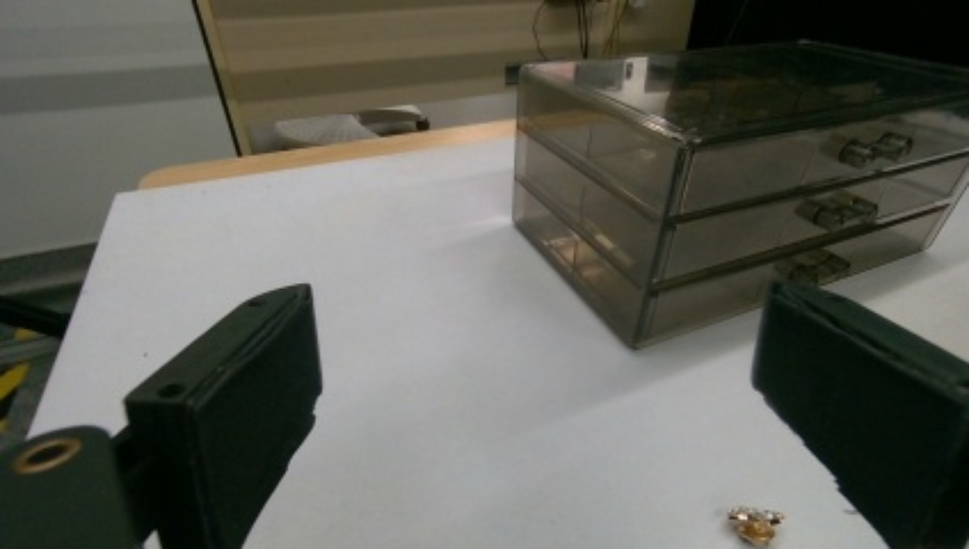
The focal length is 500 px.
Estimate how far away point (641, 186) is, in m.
0.205
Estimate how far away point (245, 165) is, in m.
0.446
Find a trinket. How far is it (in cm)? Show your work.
Location: (755, 522)
Edges: (732, 527), (775, 527)
Size in the image = 775 − 732 = 43 px
True size ≈ 1.4 cm
Depth = focal length × true size / size in the image = 500 × 1.4 / 43 = 16.3 cm
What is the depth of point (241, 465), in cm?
6.7
